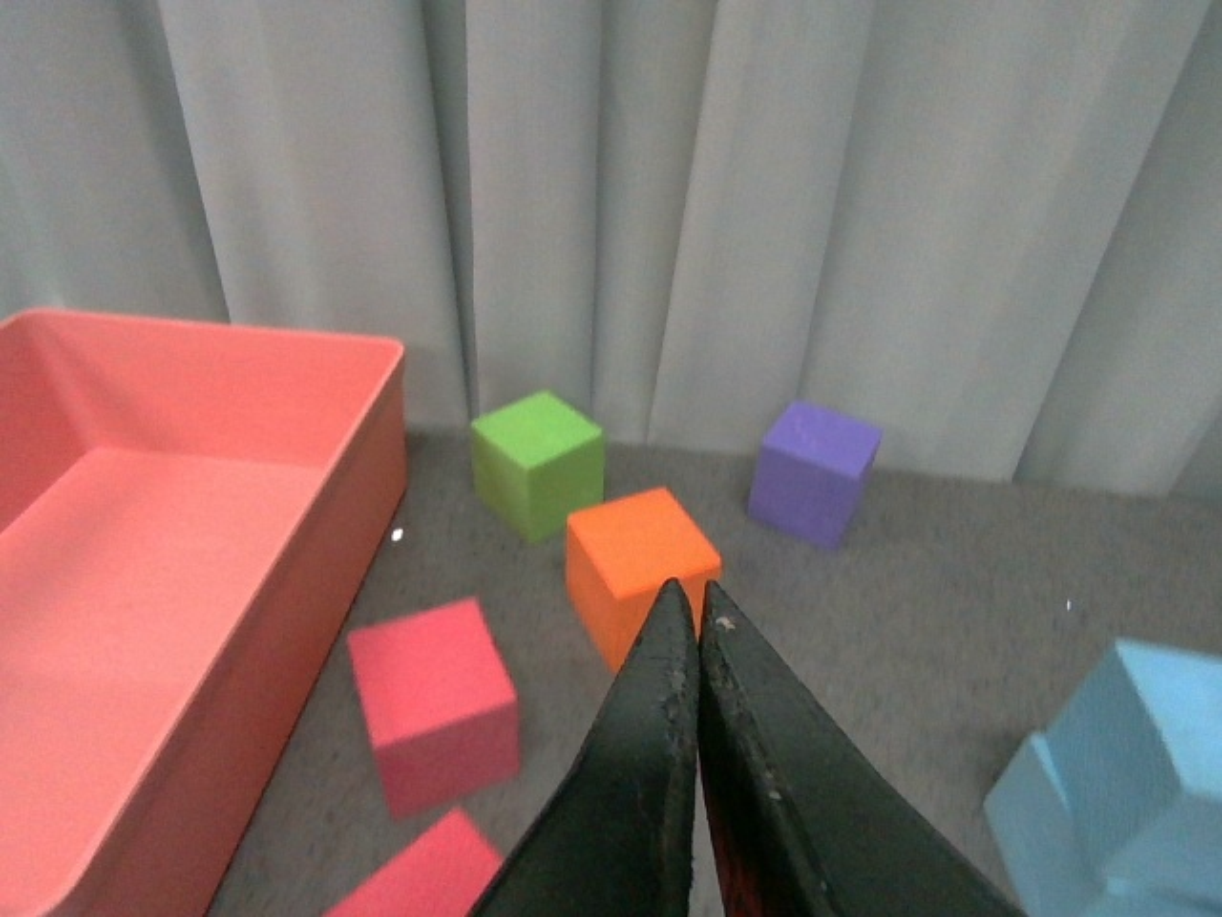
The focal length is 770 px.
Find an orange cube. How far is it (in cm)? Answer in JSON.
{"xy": [634, 543], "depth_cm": 39.2}
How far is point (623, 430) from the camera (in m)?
0.58
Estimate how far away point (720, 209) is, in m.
0.45
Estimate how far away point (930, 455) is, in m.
0.55
